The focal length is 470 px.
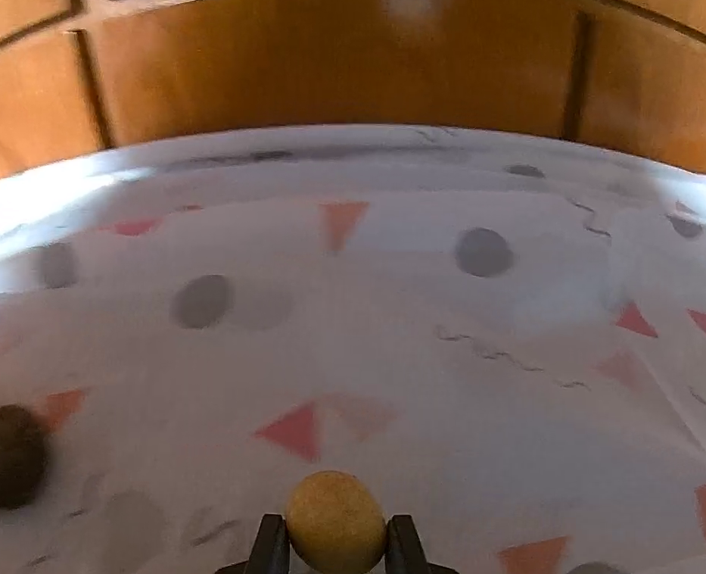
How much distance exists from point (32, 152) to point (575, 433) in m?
0.462

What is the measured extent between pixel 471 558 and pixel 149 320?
17.4cm

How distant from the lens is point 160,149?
1.125 ft

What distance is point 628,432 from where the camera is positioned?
158mm

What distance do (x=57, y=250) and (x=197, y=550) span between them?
196mm

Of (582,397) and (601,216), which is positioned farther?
(601,216)

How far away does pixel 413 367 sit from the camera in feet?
0.607

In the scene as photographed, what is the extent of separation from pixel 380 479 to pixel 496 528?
0.138ft

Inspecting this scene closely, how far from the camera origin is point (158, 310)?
0.214 metres

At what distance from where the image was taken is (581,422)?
0.162m

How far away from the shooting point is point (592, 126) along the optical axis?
1.174 ft

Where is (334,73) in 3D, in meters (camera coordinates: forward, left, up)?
(0.339, 0.013, 0.169)

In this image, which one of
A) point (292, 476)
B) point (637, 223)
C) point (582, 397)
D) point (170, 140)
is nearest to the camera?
point (292, 476)

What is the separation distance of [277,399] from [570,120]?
343 millimetres

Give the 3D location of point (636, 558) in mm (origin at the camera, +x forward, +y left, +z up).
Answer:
(114, -97, -83)

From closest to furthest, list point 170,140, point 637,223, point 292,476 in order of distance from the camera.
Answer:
point 292,476
point 637,223
point 170,140

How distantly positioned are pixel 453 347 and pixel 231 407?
94 mm

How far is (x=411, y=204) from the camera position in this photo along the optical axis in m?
0.240

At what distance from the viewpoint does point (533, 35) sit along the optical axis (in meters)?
0.316

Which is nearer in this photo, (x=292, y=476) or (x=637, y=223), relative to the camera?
(x=292, y=476)

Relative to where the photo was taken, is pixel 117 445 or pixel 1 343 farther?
pixel 1 343

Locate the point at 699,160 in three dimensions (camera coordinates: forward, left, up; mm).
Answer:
(364, -342, 153)

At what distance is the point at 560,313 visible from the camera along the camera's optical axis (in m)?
0.212
